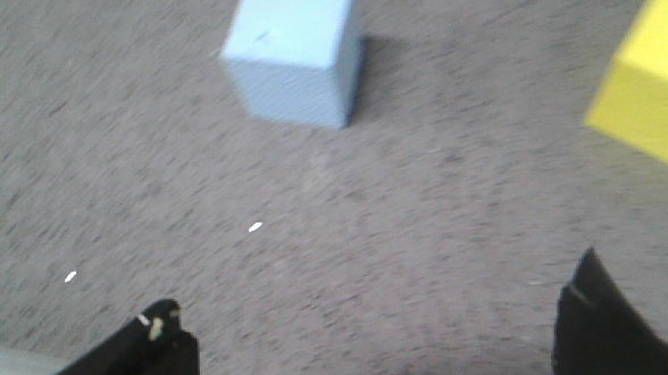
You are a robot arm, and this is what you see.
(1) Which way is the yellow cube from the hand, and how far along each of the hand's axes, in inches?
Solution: Right 5.7 inches / up 0.4 inches / forward 7.2 inches
